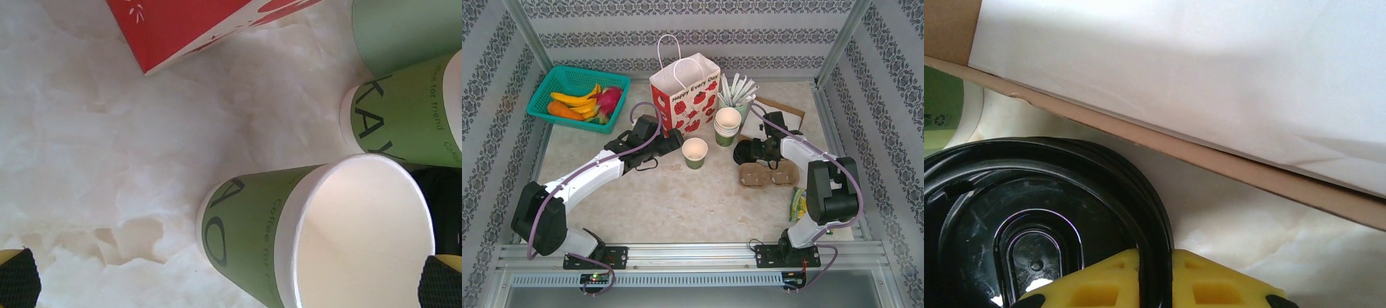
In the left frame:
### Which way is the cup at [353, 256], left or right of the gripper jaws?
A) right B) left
A

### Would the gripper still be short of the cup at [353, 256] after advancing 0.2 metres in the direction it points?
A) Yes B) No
B

